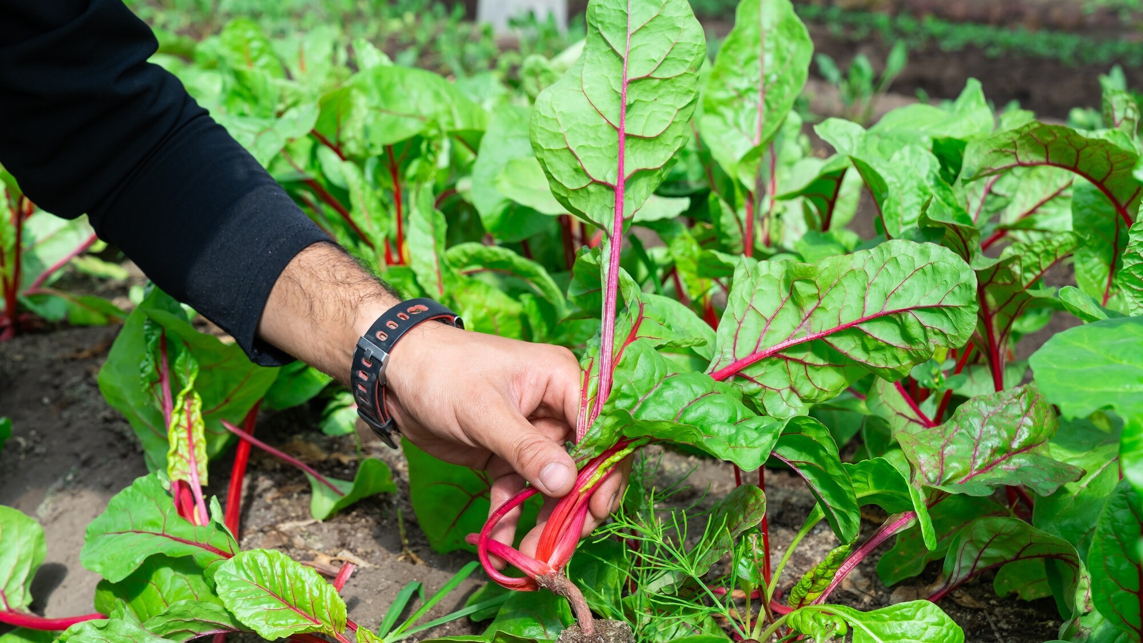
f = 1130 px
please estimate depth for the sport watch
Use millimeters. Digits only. 603
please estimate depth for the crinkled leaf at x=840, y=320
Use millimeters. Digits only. 563
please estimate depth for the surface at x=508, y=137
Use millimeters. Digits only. 778
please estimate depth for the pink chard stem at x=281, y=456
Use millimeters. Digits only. 756
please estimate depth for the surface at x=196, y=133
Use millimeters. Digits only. 704
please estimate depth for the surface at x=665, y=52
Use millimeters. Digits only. 570
